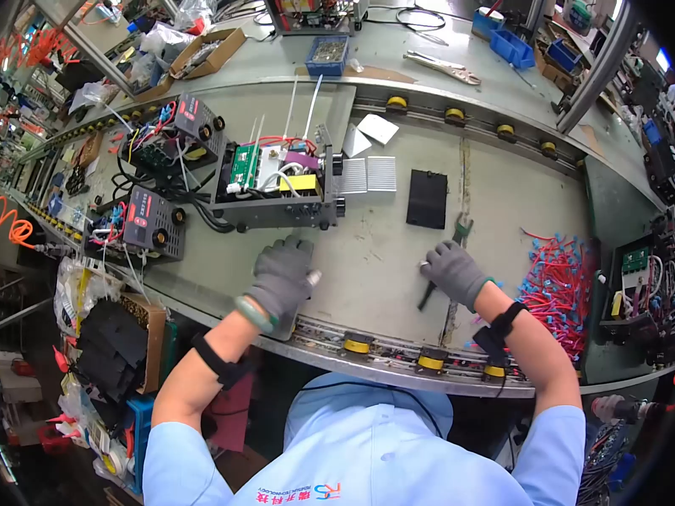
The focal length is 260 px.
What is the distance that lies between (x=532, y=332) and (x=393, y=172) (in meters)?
0.42

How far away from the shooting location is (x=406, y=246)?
52.2 cm

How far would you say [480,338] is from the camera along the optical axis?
374 mm

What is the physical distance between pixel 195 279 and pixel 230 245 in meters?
0.11

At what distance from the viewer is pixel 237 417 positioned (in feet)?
2.67

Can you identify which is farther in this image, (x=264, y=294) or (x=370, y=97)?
(x=370, y=97)

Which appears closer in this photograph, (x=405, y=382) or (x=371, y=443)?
(x=371, y=443)

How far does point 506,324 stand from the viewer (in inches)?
12.41

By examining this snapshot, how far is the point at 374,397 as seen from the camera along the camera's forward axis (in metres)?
0.46

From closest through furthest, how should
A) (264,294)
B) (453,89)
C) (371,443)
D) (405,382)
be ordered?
1. (371,443)
2. (264,294)
3. (405,382)
4. (453,89)

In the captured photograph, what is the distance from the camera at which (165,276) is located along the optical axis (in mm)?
492

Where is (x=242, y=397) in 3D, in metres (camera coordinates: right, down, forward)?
(-0.341, 0.543, 0.806)

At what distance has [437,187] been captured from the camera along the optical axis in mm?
527

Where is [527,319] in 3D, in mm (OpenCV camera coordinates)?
(281, 98, 293)

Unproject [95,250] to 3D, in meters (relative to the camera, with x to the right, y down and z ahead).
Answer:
(-0.532, -0.002, 0.382)

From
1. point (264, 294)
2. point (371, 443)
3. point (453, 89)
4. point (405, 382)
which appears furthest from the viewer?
point (453, 89)

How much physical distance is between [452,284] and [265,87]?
2.230 ft

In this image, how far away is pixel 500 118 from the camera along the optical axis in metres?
0.50

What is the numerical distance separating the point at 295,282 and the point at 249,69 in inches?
27.14

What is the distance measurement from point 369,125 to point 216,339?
0.55 metres

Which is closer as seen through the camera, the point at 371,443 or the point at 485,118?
the point at 371,443

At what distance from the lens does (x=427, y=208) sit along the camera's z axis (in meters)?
0.52

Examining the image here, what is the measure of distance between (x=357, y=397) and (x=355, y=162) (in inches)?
19.76
